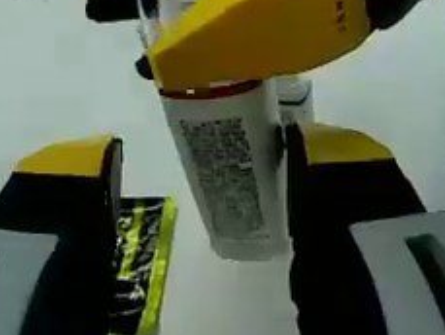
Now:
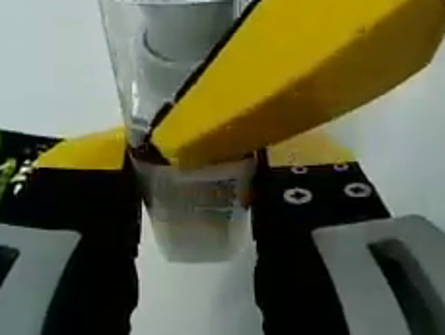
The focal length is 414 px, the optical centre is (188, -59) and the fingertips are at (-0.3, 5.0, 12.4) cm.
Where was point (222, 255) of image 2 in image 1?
[265, 254]
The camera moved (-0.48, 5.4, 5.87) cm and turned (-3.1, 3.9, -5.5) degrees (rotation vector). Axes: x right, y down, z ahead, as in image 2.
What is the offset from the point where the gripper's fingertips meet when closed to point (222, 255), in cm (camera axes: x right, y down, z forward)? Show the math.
Match in image 1: (265, 254)
Lens distortion: too large to triangulate
Depth: about 10.4 cm
Right of the camera: about 1.1 cm
Down from the camera: about 10.0 cm
From the fingertips = (right, down, depth) - fingertips = (1.1, 10.0, 10.4) - (-0.3, 5.0, 12.4) = (1.4, 5.0, -2.0) cm
Would closing now pinch that exact spot? no
